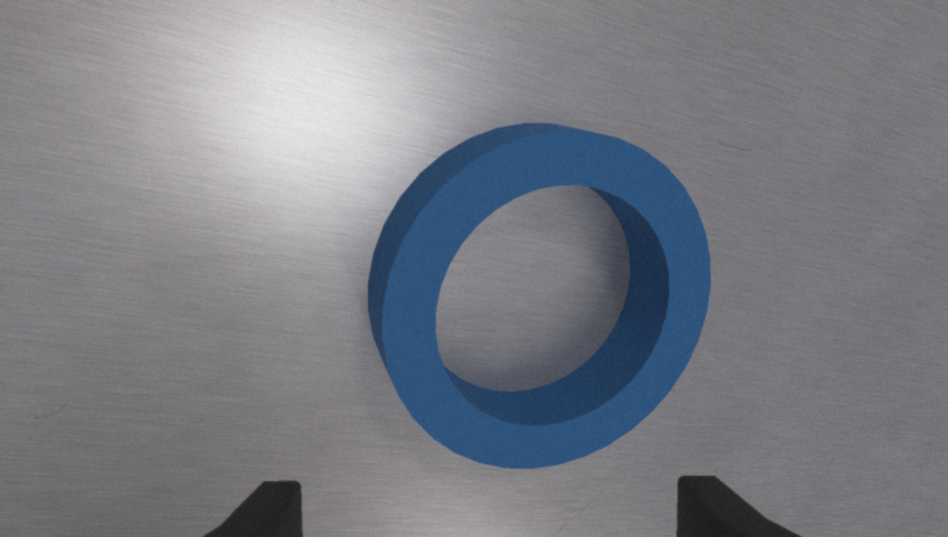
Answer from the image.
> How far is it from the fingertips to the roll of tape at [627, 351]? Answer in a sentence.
The gap between the jaw tips and the roll of tape is about 115 millimetres.
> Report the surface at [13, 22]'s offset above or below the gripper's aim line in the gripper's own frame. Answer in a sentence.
Relative to where the jaws point in the wrist view, the surface at [13, 22] is 104 millimetres up.
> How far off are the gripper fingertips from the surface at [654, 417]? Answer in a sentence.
The distance from the fingertips to the surface at [654, 417] is 147 millimetres.
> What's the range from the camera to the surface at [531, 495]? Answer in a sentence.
Along the camera's viewing axis, the surface at [531, 495] is 252 millimetres out.
